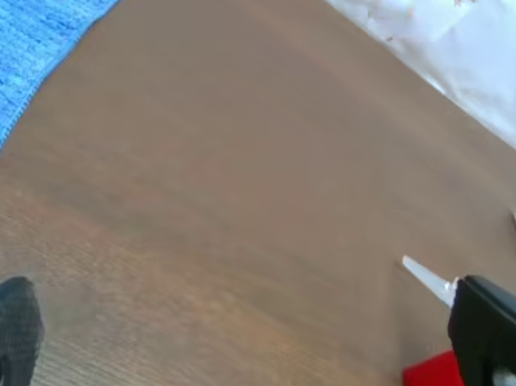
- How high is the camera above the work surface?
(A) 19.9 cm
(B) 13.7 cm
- A
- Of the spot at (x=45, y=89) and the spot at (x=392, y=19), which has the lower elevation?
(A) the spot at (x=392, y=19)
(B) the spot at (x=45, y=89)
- B
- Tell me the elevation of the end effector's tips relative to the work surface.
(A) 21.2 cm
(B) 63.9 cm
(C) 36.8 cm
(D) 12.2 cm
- D
